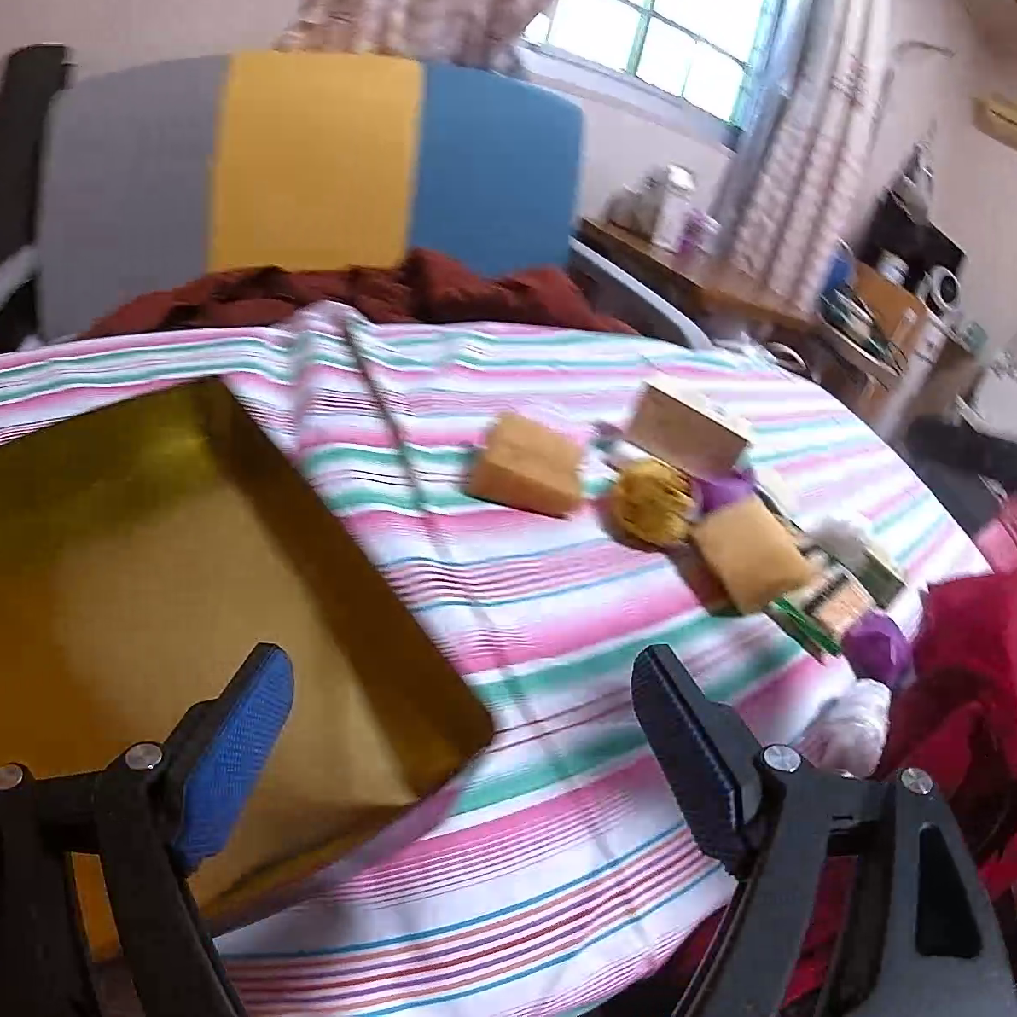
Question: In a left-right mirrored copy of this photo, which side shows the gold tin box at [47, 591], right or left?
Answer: Right

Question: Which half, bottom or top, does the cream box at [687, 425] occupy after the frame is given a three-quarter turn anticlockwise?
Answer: Bottom

